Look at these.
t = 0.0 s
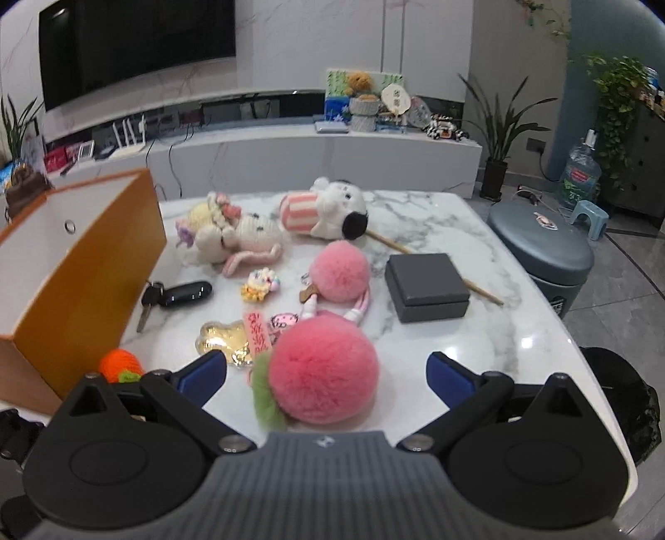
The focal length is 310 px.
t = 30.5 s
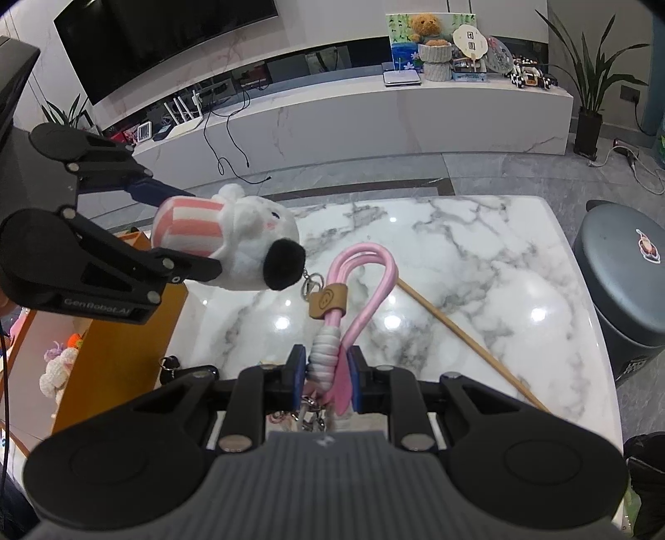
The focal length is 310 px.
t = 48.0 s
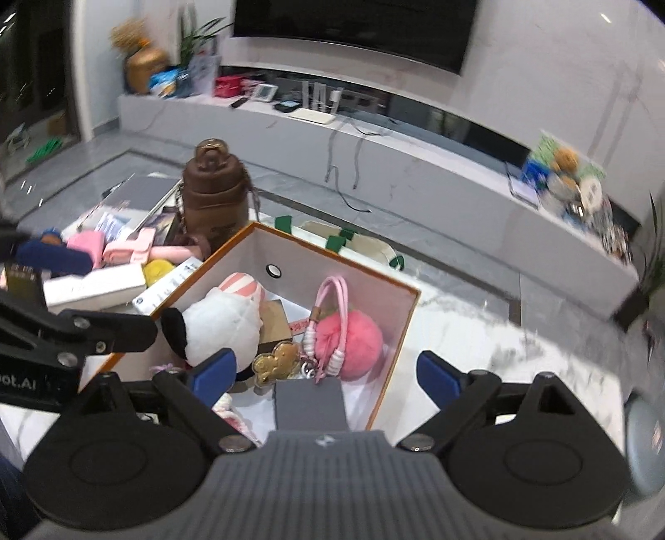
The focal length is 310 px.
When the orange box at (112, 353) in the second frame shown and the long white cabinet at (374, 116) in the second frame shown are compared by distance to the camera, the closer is the orange box.
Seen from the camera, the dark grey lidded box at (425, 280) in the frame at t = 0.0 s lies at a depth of thirty centimetres.
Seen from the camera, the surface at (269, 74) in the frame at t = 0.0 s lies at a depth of one hundred twenty-nine centimetres.
